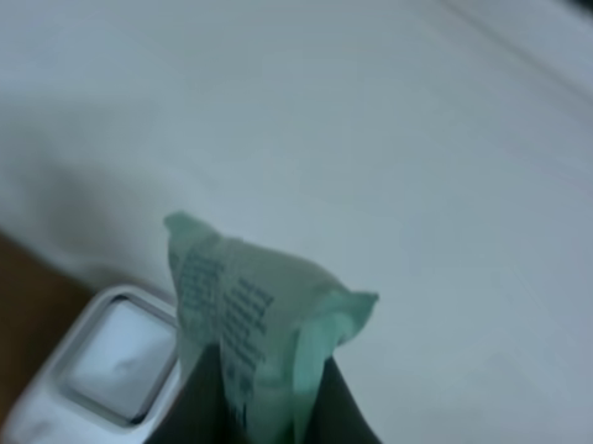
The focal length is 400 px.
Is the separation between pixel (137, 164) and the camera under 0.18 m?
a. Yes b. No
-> b. No
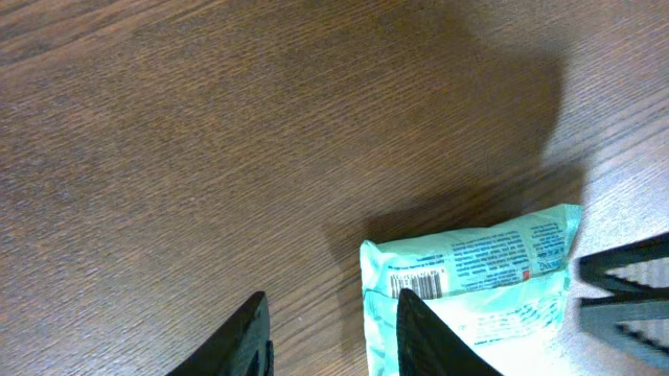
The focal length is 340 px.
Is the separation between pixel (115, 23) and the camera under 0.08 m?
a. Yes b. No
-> b. No
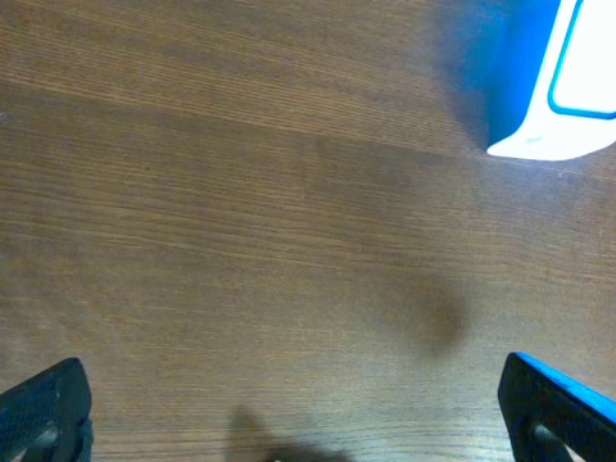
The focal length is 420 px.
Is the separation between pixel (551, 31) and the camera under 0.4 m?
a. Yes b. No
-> a. Yes
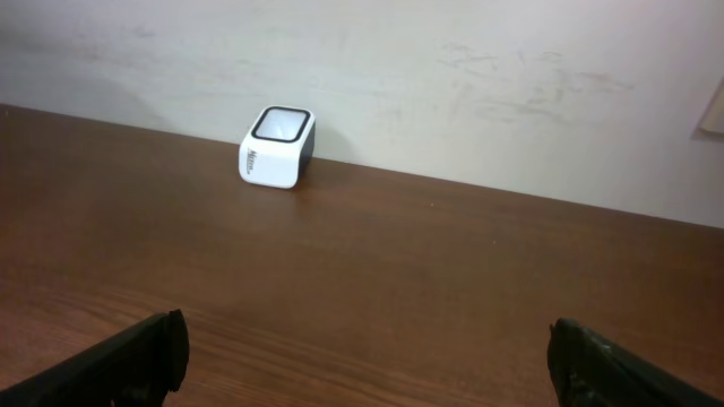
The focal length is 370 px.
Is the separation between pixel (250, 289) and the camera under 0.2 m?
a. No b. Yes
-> a. No
